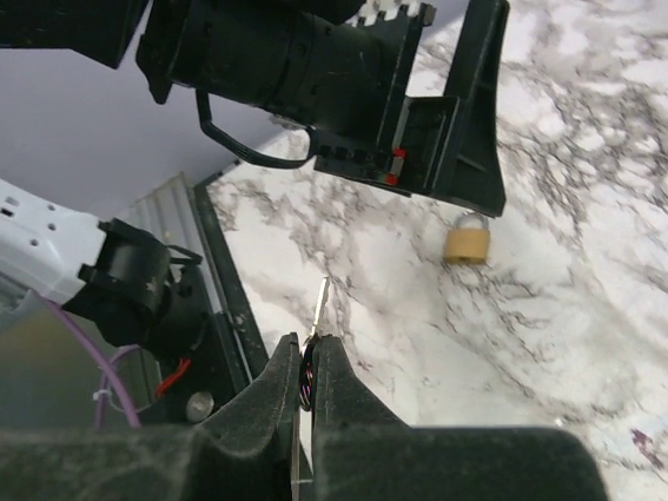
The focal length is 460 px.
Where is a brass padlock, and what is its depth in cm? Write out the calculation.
Position in the image: (467, 244)
Edge pixels: (447, 238), (489, 238)
Apparent size = 489 − 447 = 42 px
Physical size ≈ 3.6 cm
Distance = focal length × physical size ÷ apparent size = 460 × 3.6 ÷ 42 = 39.4 cm
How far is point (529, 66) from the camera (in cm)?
50.5
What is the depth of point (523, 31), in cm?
54.0
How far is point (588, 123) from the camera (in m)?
0.433
